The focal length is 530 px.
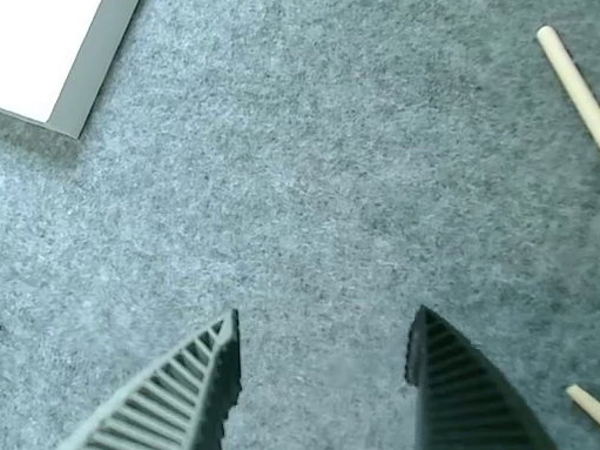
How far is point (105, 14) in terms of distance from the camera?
264 millimetres

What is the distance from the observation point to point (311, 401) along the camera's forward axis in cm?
19.9

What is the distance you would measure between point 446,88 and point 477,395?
14.0 centimetres

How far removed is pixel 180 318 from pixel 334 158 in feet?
0.31

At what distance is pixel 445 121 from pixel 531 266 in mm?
62

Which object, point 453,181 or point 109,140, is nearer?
point 453,181

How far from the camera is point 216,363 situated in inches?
4.35

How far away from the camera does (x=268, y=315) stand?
21.3 centimetres

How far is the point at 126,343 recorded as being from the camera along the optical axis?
23.3 centimetres

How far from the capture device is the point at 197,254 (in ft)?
0.76

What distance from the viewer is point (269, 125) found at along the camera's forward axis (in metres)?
0.23

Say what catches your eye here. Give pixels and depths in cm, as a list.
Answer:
- white flat block [38, 25]: 26.9 cm

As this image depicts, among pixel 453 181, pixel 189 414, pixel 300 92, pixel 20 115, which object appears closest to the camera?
pixel 189 414

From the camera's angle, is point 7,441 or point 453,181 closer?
point 453,181

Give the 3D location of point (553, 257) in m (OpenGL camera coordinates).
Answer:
(0.085, -0.011, -0.182)

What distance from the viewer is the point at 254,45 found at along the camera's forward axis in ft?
0.81

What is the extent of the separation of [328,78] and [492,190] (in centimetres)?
8.4

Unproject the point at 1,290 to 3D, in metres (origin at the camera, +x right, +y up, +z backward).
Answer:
(-0.153, -0.034, -0.266)
